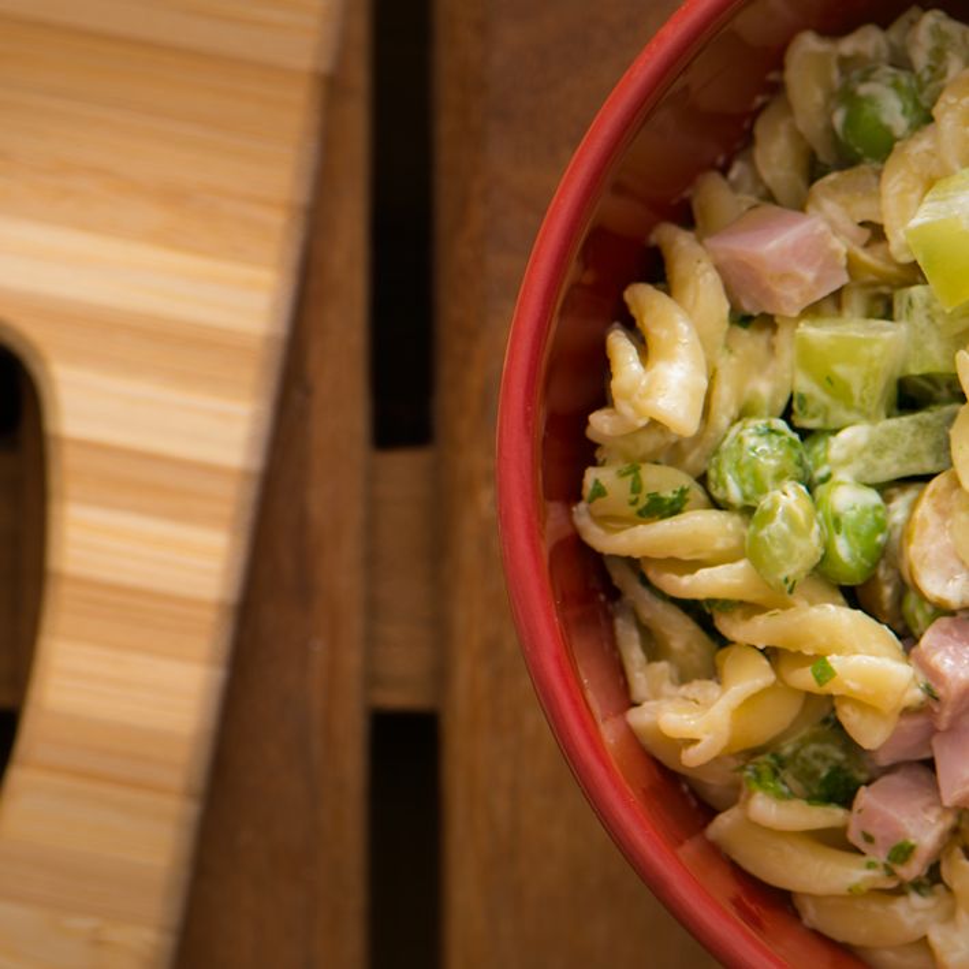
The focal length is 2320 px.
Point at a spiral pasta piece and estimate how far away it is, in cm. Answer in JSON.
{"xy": [794, 858], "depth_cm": 23.2}
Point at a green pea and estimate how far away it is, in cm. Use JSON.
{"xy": [785, 536], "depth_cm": 22.2}
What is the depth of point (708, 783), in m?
0.239
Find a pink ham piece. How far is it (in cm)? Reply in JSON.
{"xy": [778, 260], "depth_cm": 22.9}
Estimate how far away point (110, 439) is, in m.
0.279
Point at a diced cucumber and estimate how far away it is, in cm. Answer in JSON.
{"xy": [893, 447], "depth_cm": 22.7}
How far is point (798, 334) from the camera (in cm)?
23.0
